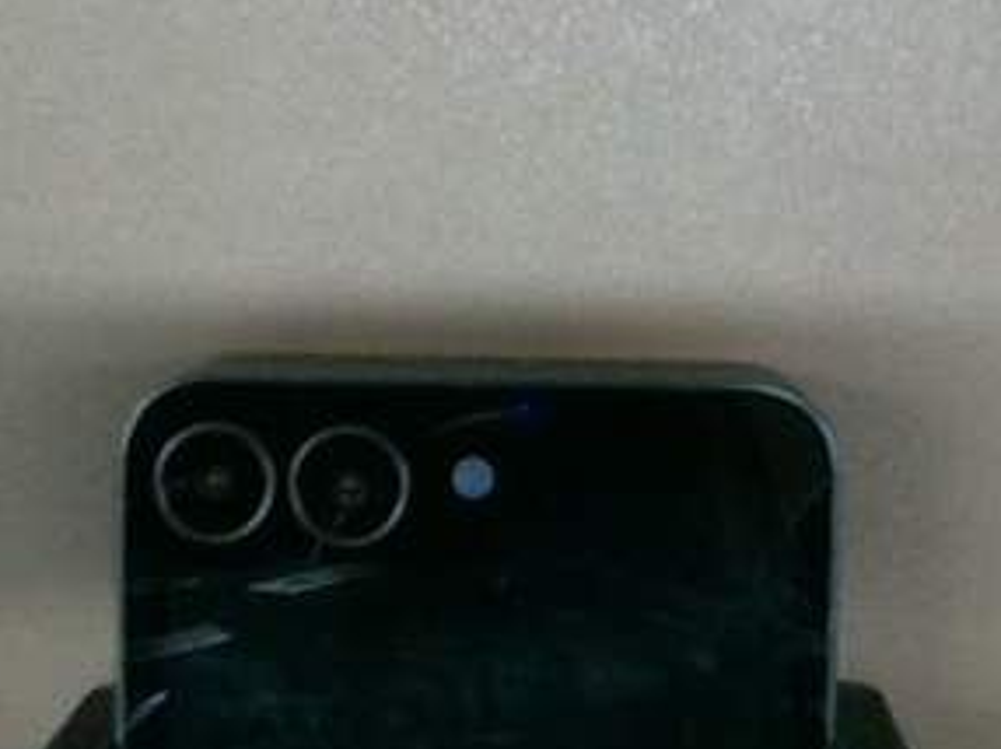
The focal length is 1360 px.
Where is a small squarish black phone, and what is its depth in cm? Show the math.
Pixel: (481, 670)
Opposite edges: (120, 707), (831, 707)
Apparent size = 831 - 120 = 711 px
True size: about 6.7 cm
Depth = focal length * true size / apparent size = 1360 * 6.7 / 711 = 12.8 cm
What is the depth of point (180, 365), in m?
0.147
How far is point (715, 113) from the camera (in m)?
0.145
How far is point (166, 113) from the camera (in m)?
0.146
